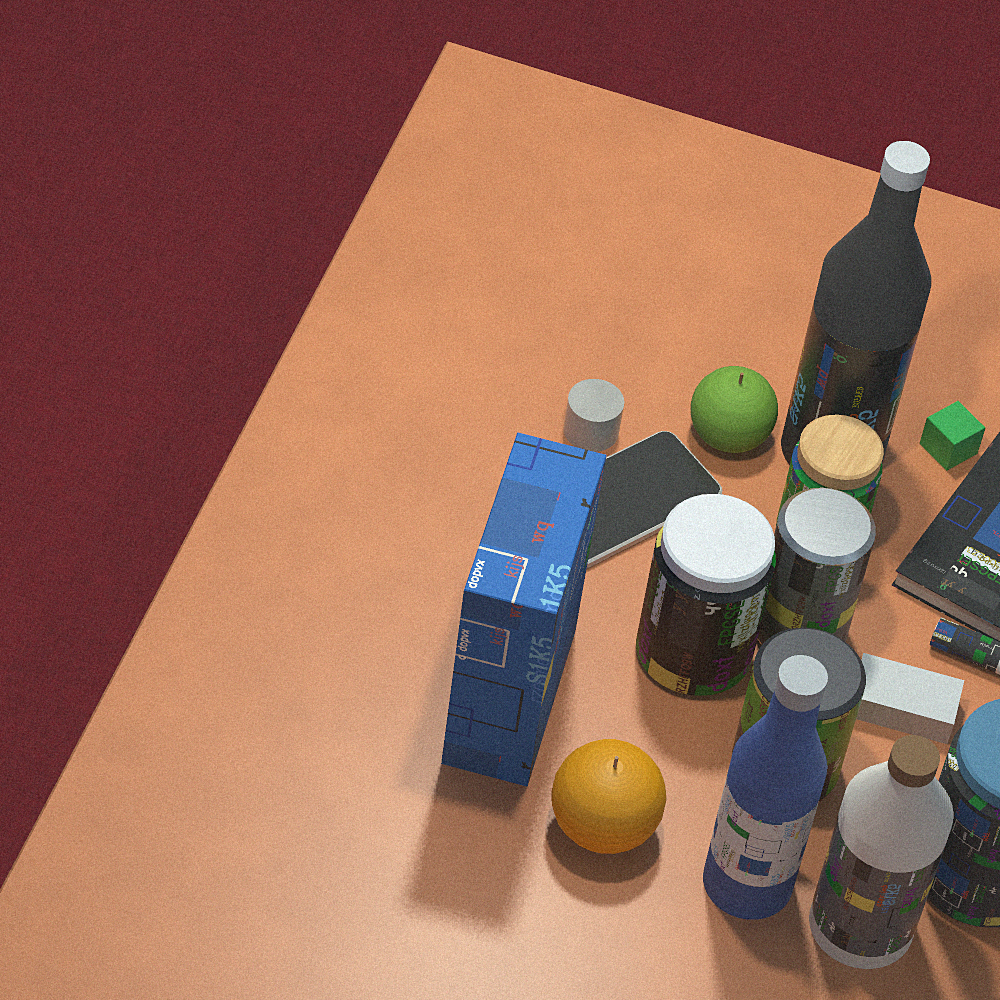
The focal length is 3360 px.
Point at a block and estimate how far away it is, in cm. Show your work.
Position in the image: (909, 699)
Edges: (865, 687), (956, 712)
Size in pixels = √((956 − 865)² + (712 − 687)²) = 94 px
Physical size ≈ 6.4 cm
Depth = focal length × physical size / size in pixels = 3360 × 6.4 / 94 = 228.8 cm
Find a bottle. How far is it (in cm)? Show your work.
Position in the image: (882, 857)
Edges: (833, 833), (936, 868)
Size in pixels = √((936 − 833)² + (868 − 833)²) = 109 px
Physical size ≈ 6.8 cm
Depth = focal length × physical size / size in pixels = 3360 × 6.8 / 109 = 209.6 cm
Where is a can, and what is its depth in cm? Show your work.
Position in the image: (818, 562)
Edges: (810, 627), (831, 489)
Size in pixels = √((831 − 810)² + (627 − 489)²) = 140 px
Physical size ≈ 9.6 cm
Depth = focal length × physical size / size in pixels = 3360 × 9.6 / 140 = 230.4 cm
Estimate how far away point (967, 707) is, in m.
2.312
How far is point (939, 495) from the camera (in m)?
2.430
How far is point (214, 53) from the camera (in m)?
3.770
